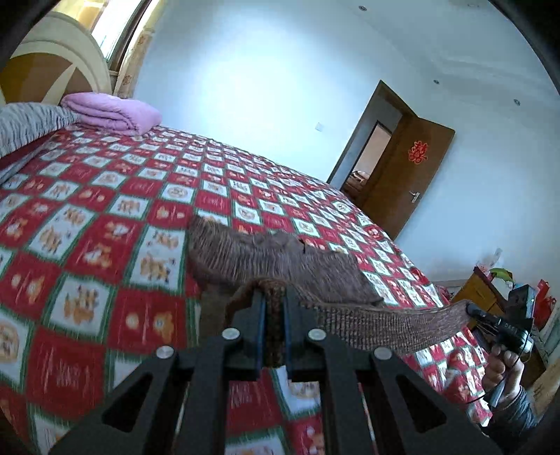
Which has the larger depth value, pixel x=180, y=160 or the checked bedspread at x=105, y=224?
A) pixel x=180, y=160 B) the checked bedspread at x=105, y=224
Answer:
A) pixel x=180, y=160
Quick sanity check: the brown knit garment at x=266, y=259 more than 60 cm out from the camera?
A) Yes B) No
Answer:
B) No
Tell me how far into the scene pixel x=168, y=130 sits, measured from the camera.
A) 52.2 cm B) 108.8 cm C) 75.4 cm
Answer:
B) 108.8 cm
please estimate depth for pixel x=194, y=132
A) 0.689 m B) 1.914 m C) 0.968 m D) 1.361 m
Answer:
B) 1.914 m
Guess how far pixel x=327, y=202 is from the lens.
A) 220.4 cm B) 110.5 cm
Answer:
B) 110.5 cm
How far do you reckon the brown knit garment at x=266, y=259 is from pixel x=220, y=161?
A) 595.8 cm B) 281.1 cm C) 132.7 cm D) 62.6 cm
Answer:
D) 62.6 cm
